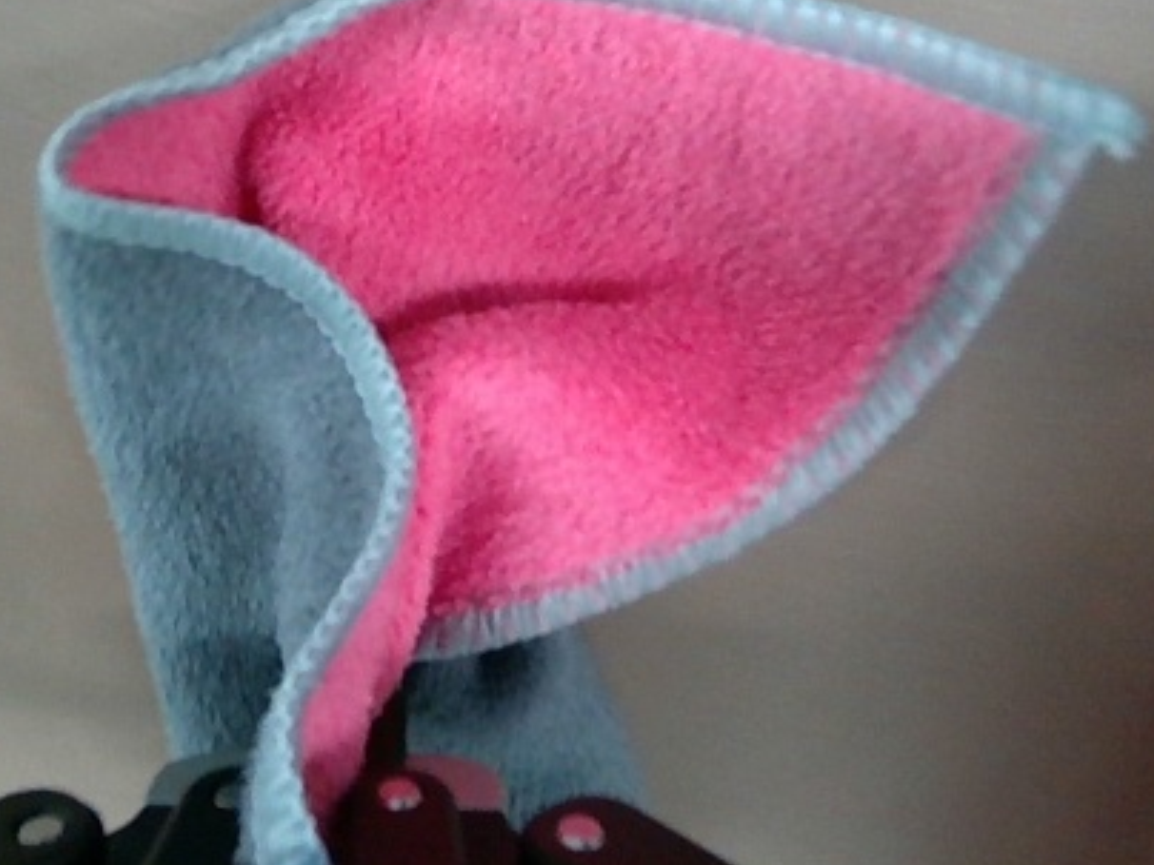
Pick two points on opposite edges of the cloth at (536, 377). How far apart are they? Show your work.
Real span ≈ 14.2 cm
Endpoints: (131, 580), (1105, 93)
Span in the image = √((1105 - 131)² + (580 - 93)²) = 1089 px
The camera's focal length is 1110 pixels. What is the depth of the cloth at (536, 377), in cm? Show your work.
Depth = focal length · real span / span in the image = 1110 · 14.2 / 1089 = 14.5 cm
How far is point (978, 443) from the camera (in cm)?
15.8
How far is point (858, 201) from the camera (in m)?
0.14
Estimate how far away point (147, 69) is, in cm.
14.6
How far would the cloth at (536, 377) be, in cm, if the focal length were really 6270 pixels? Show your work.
Depth = focal length · real span / span in the image = 6270 · 14.2 / 1089 = 81.8 cm
